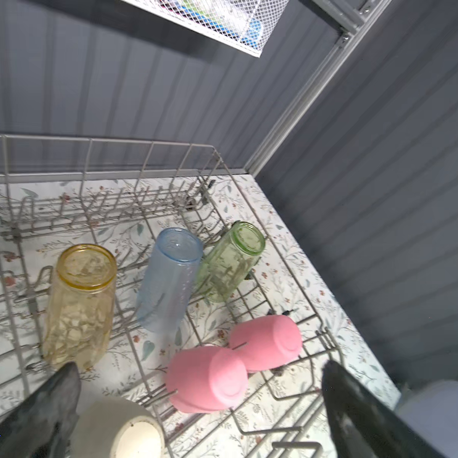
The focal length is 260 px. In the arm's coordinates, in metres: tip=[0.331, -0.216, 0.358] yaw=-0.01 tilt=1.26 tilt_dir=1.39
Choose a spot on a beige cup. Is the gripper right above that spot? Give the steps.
Beige cup: pixel (117, 430)
Spot straight below the gripper: (93, 440)
Offset right in the picture ≈ 0.014 m
Offset up in the picture ≈ 0.004 m
Picture right, in the arm's axes = (cos(yaw), sin(yaw)) = (cos(-0.01), sin(-0.01)) = (1.000, -0.010)
Picture up, in the arm's axes = (-sin(yaw), cos(yaw)) = (0.010, 1.000)
Move = offset right · picture right + offset up · picture up = 0.014 · (1.000, -0.010) + 0.004 · (0.010, 1.000) = (0.014, 0.004) m
New position = tip + move = (0.331, -0.216) + (0.014, 0.004) = (0.345, -0.212) m
Distance to move = √(0.014² + 0.004²) = 0.015 m
Lined up (within 0.02 m)? 0.015 < 0.02, so yes
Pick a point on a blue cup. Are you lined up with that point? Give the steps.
Blue cup: pixel (168, 283)
Spot straight below the gripper: (93, 440)
Offset right in the picture ≈ 0.050 m
Offset up in the picture ≈ 0.156 m
Picture right, in the arm's axes = (cos(yaw), sin(yaw)) = (cos(-0.01), sin(-0.01)) = (1.000, -0.010)
Picture up, in the arm's axes = (-sin(yaw), cos(yaw)) = (0.010, 1.000)
Move = offset right · picture right + offset up · picture up = 0.050 · (1.000, -0.010) + 0.156 · (0.010, 1.000) = (0.052, 0.155) m
New position = tip + move = (0.331, -0.216) + (0.052, 0.155) = (0.383, -0.061) m
Distance to move = √(0.052² + 0.155²) = 0.163 m
Lined up (within 0.02 m)? 0.163 ≥ 0.02, so no
